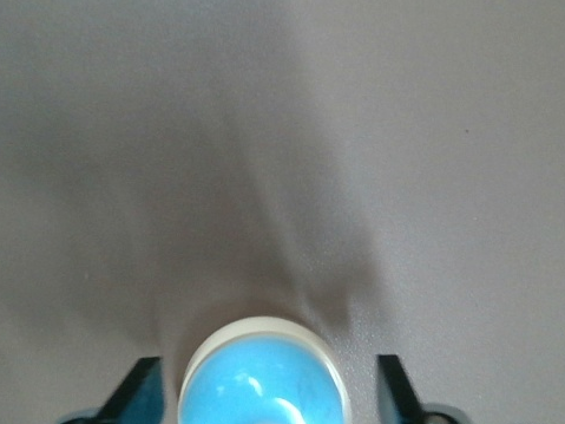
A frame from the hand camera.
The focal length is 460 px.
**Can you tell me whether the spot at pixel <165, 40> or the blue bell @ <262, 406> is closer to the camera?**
blue bell @ <262, 406>

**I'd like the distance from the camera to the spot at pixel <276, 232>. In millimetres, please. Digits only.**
178

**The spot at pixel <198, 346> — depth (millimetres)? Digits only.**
179

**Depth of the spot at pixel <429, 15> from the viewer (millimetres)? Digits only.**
178

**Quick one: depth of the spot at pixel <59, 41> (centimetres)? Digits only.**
17.0

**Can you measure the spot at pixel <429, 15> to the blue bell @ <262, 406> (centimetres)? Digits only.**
15.7

